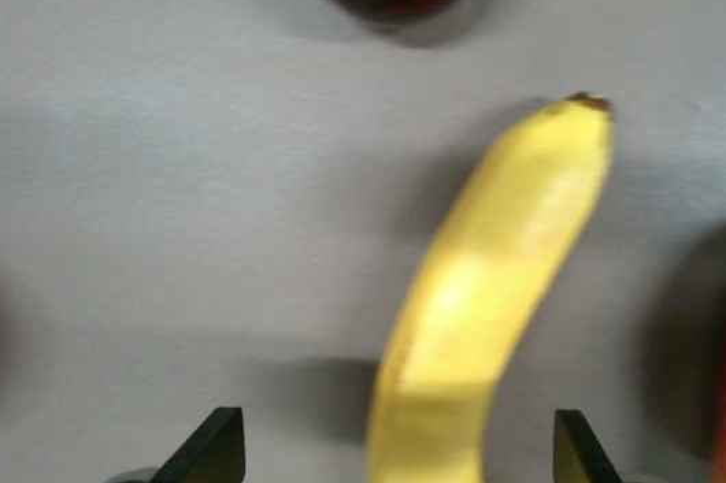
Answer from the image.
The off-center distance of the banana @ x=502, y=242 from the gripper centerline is 31 mm to the right.
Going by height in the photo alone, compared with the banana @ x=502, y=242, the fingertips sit lower.
